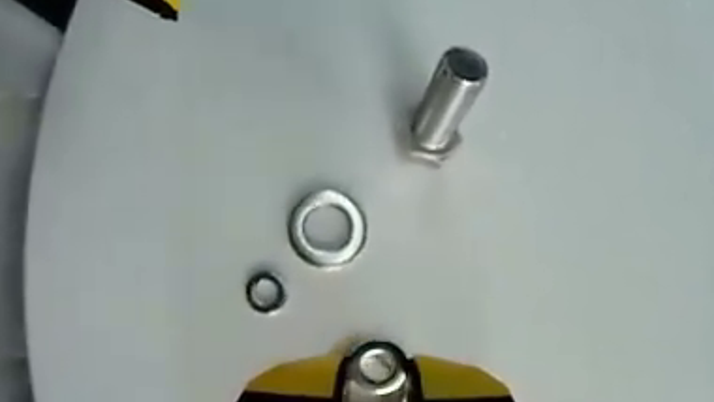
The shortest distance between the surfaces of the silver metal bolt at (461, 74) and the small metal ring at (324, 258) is 3.6 centimeters.
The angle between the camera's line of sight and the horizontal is 72°.
